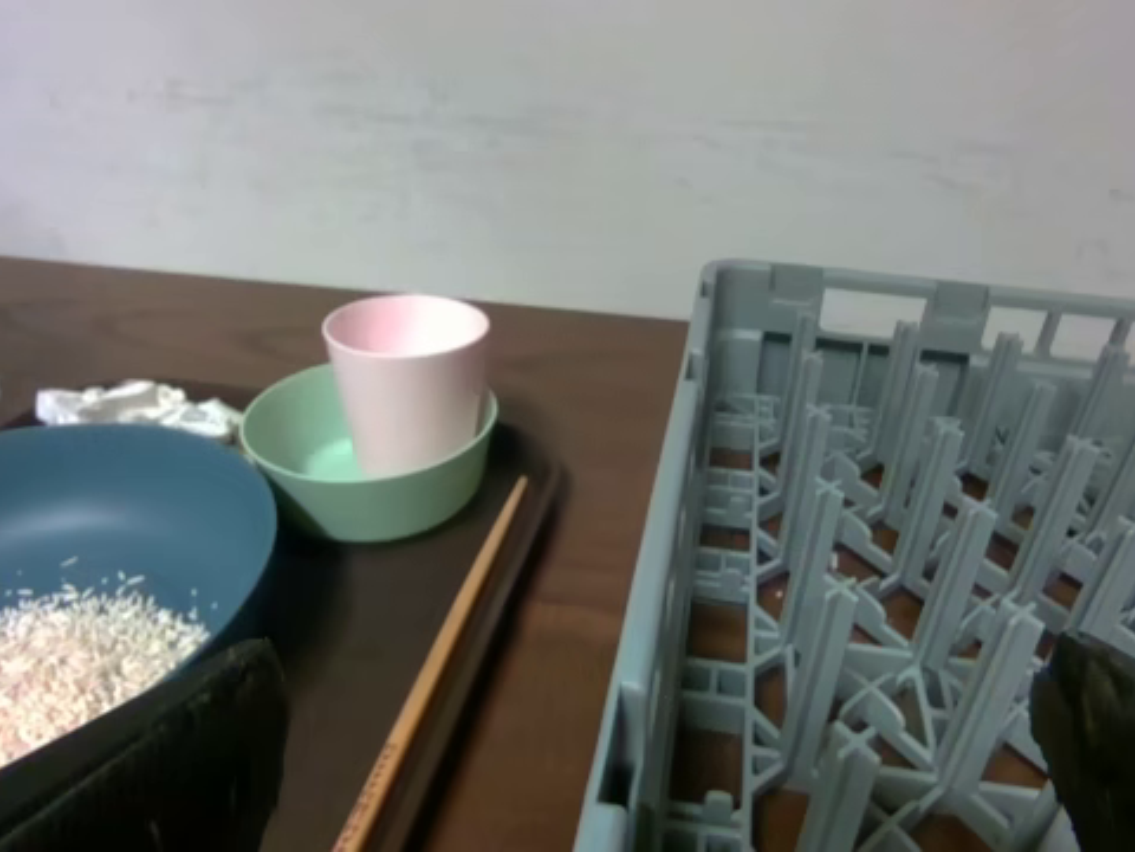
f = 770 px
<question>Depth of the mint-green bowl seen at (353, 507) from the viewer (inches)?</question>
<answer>13.1</answer>
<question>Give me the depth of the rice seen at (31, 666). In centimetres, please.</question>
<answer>27.9</answer>
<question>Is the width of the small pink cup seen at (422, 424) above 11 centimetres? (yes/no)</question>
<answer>no</answer>
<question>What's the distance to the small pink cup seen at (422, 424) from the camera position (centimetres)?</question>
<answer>35.1</answer>
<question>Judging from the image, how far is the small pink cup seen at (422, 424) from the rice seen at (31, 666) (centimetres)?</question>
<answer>16.8</answer>
